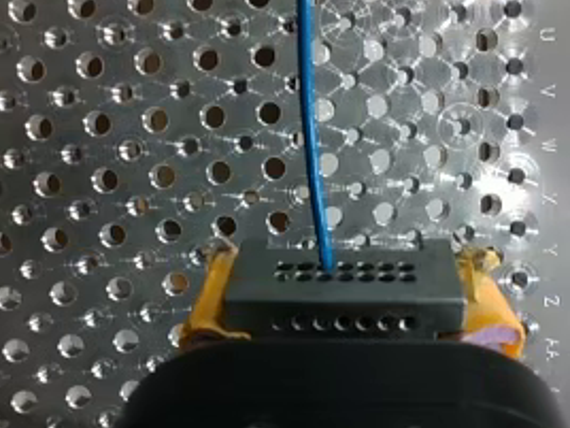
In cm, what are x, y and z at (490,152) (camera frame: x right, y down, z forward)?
(8.0, -2.4, 24.6)

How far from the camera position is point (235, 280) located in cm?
11.6

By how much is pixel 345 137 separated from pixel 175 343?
10.6 centimetres

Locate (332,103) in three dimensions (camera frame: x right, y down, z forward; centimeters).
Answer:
(1.8, -4.2, 24.6)

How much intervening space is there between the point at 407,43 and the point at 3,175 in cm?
15.9

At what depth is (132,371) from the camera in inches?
10.22

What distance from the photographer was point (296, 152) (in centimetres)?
24.8

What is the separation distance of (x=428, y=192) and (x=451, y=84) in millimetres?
42

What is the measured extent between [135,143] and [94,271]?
2.04 inches

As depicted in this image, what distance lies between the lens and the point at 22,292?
0.842 feet

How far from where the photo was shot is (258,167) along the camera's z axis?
249 millimetres

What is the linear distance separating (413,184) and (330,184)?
0.032m

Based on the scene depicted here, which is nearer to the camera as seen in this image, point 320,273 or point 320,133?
point 320,273

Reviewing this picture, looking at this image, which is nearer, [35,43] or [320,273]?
[320,273]

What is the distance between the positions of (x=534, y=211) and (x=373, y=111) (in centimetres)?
7.6

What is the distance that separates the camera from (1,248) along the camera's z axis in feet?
0.838

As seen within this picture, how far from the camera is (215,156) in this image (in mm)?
249

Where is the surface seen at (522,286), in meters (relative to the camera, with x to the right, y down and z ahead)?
(0.096, 0.029, 0.251)

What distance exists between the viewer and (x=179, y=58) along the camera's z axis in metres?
0.244

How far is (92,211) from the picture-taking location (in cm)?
25.2

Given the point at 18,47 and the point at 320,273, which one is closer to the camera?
the point at 320,273
